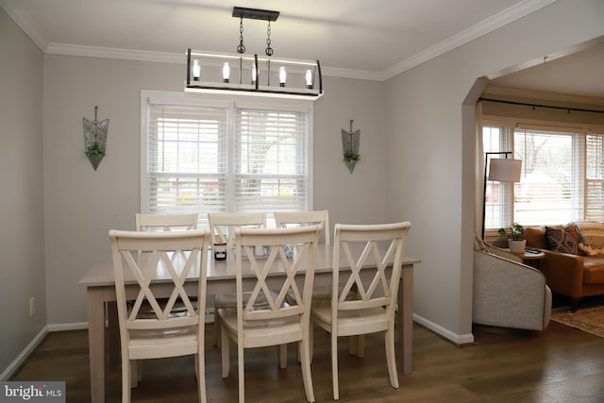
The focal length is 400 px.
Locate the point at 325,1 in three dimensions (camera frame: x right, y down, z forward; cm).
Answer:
(16, -140, 279)

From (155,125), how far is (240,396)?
8.92 ft

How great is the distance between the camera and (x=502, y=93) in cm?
499

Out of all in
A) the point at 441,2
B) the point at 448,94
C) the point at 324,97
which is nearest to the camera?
the point at 441,2

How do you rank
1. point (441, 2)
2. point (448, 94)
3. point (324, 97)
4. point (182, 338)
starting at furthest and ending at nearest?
1. point (324, 97)
2. point (448, 94)
3. point (441, 2)
4. point (182, 338)

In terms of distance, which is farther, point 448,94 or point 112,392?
point 448,94

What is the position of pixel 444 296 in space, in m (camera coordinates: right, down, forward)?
(1.31, 0.88, 3.67)

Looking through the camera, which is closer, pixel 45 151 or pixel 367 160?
pixel 45 151

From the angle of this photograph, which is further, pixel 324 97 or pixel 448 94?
pixel 324 97

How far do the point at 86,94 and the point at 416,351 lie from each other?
12.3 feet

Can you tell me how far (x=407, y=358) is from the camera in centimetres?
287

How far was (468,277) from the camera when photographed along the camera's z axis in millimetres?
3496

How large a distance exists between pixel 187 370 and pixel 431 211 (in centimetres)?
255

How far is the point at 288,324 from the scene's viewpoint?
2.49 metres

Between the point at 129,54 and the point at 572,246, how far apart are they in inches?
210

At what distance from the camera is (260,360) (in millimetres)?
3125

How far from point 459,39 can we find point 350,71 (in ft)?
4.28

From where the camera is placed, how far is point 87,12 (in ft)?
9.75

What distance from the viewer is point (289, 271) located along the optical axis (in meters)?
2.35

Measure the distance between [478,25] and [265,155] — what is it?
228 centimetres

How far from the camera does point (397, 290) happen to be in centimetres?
280

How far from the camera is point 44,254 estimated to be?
12.0ft

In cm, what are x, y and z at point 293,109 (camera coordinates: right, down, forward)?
(-10, -99, 430)
